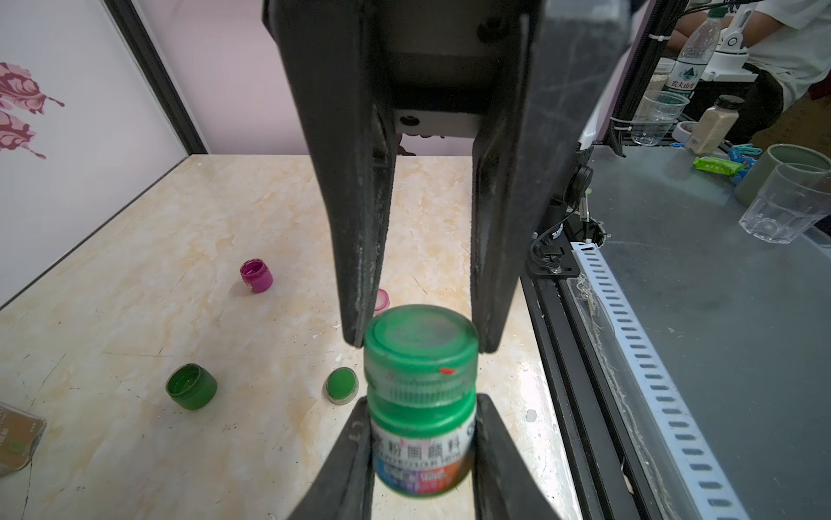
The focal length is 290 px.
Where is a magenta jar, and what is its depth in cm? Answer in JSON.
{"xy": [255, 271], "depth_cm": 39.8}
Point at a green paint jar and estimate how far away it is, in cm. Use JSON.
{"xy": [422, 340], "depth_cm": 8.1}
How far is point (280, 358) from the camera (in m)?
0.335
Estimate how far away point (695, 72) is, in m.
0.754
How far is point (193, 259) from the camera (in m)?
0.451
